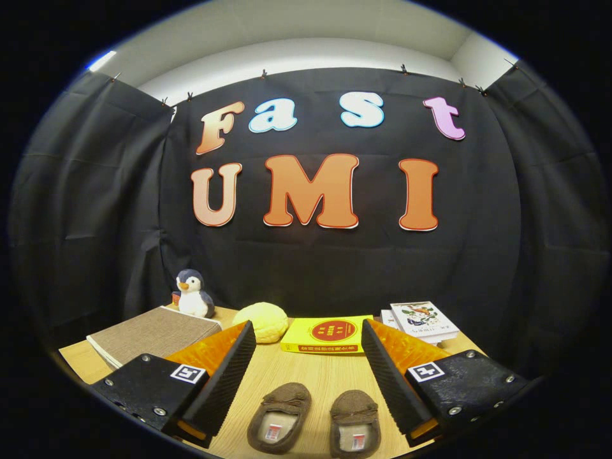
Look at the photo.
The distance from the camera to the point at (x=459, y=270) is 66.4 cm.
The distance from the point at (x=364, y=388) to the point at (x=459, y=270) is 65.1 cm.
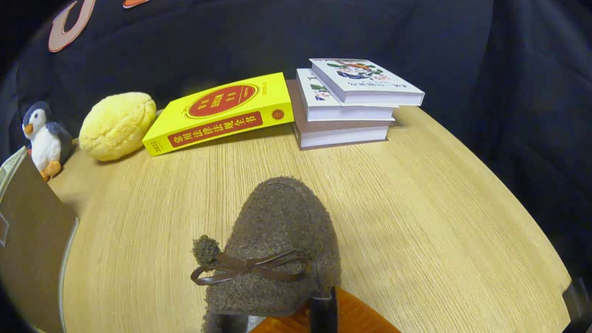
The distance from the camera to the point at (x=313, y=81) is 45.9 cm.
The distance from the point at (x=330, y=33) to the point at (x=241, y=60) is 24.6 cm.
